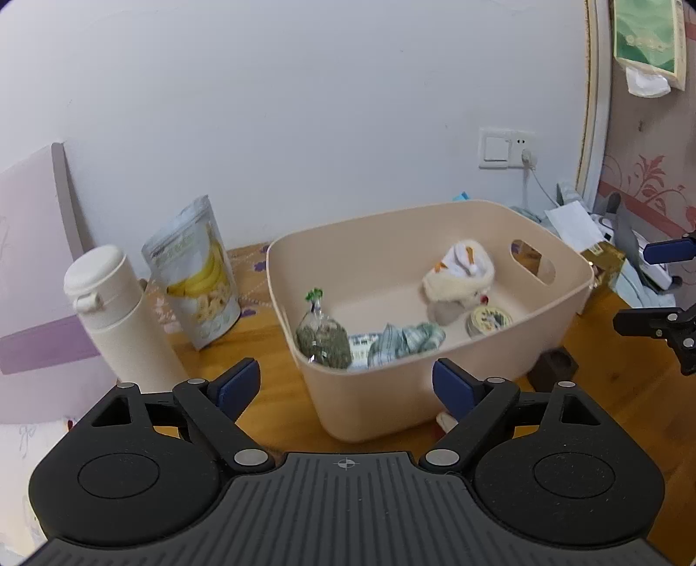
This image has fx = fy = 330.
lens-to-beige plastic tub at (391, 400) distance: 0.21m
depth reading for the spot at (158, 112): 0.40m
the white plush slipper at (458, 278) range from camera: 0.37m
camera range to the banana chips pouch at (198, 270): 0.35m
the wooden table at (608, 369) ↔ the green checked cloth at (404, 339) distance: 0.27m
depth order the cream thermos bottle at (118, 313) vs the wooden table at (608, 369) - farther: the wooden table
